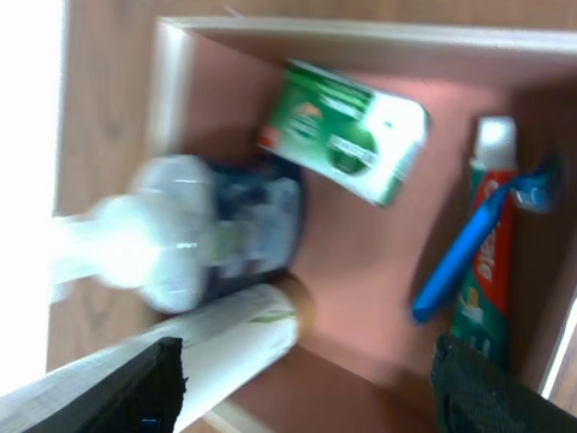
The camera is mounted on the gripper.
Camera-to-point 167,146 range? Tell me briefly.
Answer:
Approximately 21.3 centimetres.
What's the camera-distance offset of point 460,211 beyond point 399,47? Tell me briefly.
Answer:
Estimated 6.3 centimetres.
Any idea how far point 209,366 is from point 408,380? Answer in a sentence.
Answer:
My estimate is 12.5 centimetres.
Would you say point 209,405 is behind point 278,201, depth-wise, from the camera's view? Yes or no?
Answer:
no
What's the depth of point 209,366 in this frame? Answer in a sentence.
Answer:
That's 18.0 centimetres.
